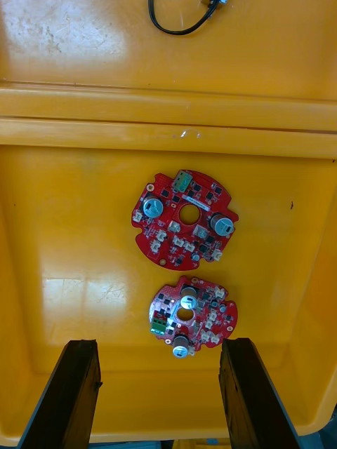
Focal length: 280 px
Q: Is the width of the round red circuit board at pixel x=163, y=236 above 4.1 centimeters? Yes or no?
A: Yes.
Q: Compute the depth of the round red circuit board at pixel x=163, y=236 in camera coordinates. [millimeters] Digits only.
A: 244
